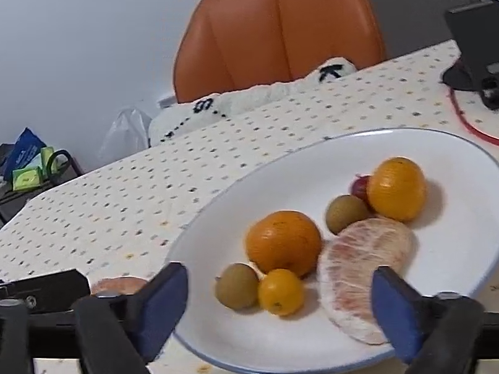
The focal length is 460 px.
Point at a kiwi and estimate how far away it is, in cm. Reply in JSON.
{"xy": [238, 280], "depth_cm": 25.8}
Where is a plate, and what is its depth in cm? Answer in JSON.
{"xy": [461, 230], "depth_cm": 24.2}
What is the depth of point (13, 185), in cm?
179.7
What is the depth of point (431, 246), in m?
0.250
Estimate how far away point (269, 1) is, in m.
0.897
